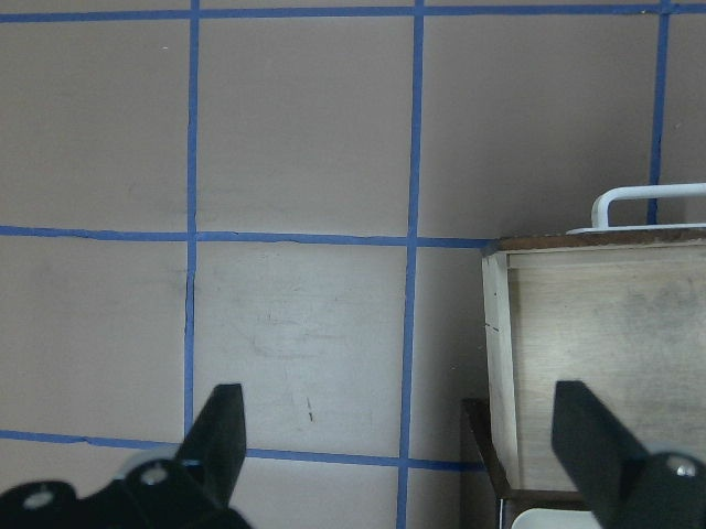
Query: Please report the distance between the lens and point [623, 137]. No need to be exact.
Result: Approximately 20 in
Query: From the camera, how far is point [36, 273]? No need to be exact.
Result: Approximately 23 in
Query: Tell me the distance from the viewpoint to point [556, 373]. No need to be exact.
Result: Approximately 16 in
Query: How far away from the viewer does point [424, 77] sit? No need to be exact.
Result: Approximately 21 in
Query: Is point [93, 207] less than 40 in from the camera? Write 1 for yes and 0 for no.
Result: 1
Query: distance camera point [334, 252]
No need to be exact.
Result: Approximately 22 in
